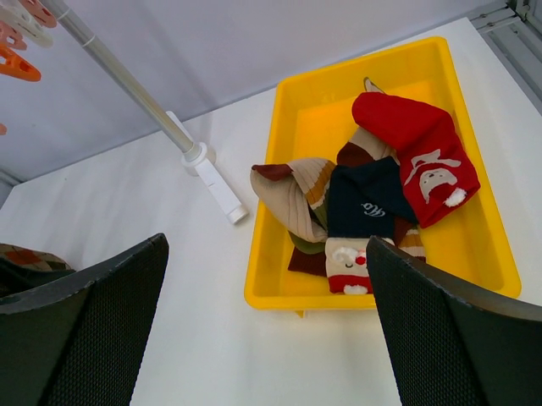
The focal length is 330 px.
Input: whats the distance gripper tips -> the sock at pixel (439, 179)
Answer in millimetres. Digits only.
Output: 263
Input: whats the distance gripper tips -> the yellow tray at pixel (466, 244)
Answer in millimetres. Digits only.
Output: 282
